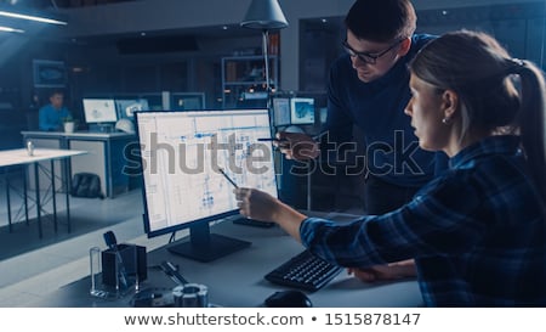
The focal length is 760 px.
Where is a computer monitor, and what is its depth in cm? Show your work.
Pixel: (199, 174)
Opposite edges: (170, 249), (229, 110)
Size in pixels = sqrt((229 - 170)^2 + (249 - 110)^2) = 151 px
Actual size: about 47.0 cm
Distance from the camera = focal length * actual size / size in pixels = 760 * 47.0 / 151 = 236.6 cm
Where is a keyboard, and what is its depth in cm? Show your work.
Pixel: (303, 273)
Opposite edges: (265, 276), (341, 269)
Size in pixels = sqrt((341 - 265)^2 + (276 - 269)^2) = 76 px
Actual size: about 22.5 cm
Distance from the camera = focal length * actual size / size in pixels = 760 * 22.5 / 76 = 225.0 cm
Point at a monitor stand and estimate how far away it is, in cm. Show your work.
Pixel: (206, 245)
Opposite edges: (168, 247), (251, 243)
Size in pixels = sqrt((251 - 168)^2 + (247 - 243)^2) = 83 px
Actual size: about 27.2 cm
Distance from the camera = focal length * actual size / size in pixels = 760 * 27.2 / 83 = 249.1 cm
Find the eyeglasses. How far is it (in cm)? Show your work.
Pixel: (365, 55)
Opposite edges: (347, 52), (403, 40)
Size in pixels = sqrt((403 - 347)^2 + (52 - 40)^2) = 57 px
Actual size: about 19.0 cm
Distance from the camera = focal length * actual size / size in pixels = 760 * 19.0 / 57 = 253.3 cm
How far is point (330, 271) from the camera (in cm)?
223.1
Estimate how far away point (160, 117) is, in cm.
223.5
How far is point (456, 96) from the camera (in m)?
1.770
